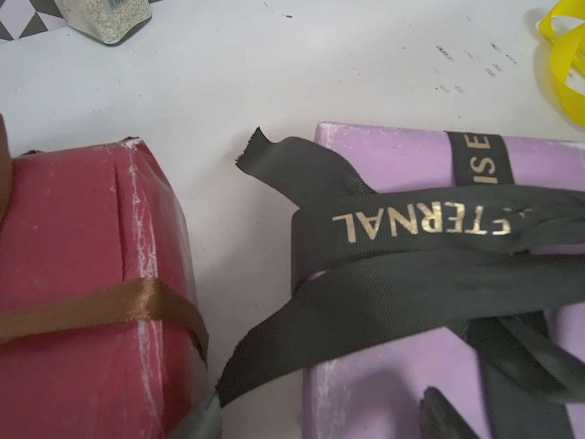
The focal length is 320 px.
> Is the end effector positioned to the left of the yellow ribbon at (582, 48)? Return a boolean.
True
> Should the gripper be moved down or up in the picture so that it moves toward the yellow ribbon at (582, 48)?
up
